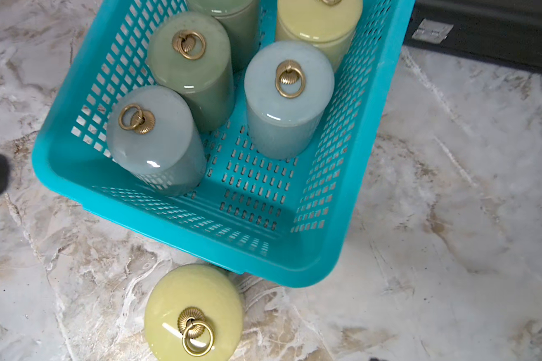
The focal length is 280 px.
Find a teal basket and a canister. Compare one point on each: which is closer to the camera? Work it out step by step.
Teal basket: pixel (263, 220), depth: about 31.5 cm
Canister: pixel (189, 57), depth: about 24.9 cm
Compare the depths: 24.9 < 31.5
Closer to the camera: canister
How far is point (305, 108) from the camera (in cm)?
23.9
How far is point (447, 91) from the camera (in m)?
0.332
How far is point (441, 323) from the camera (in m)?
0.289
